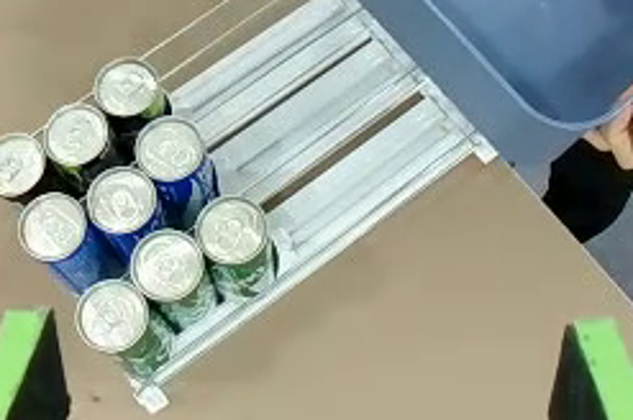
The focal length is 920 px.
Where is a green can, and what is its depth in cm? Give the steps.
Position in the image: (234, 236)
Edges: (205, 260), (267, 235)
Apparent size = √((267 - 205)² + (260 - 235)²) = 67 px
Actual size ≈ 4.7 cm
Depth = focal length × actual size / apparent size = 920 × 4.7 / 67 = 64.5 cm
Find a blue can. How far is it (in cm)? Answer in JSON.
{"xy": [172, 154], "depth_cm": 67.3}
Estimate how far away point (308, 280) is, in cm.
76.8
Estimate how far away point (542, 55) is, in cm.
61.8
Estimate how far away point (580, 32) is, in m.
0.621
